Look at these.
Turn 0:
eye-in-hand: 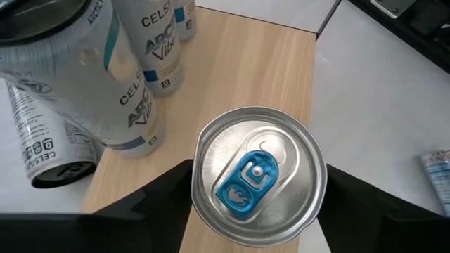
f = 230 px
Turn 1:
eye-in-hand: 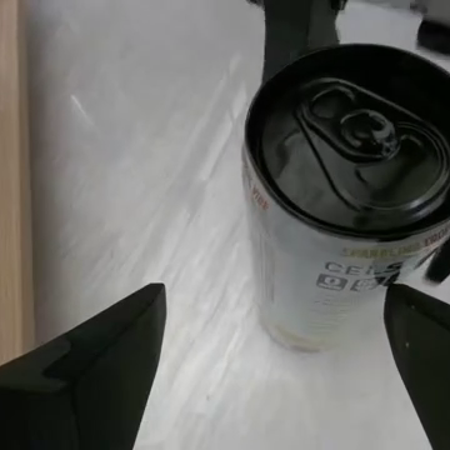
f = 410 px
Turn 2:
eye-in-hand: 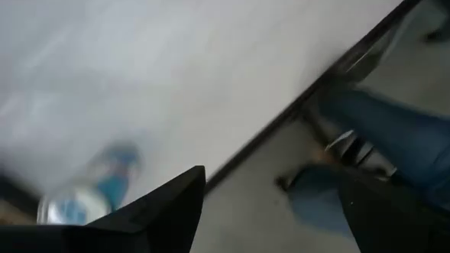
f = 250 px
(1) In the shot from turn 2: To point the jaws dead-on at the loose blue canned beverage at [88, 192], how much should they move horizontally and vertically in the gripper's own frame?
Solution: 0.152 m to the left and 0.070 m down, then it's aligned.
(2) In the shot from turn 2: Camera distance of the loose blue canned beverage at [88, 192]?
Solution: The loose blue canned beverage at [88, 192] sits about 0.219 m away.
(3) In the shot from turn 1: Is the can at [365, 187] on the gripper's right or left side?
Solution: I'd say right.
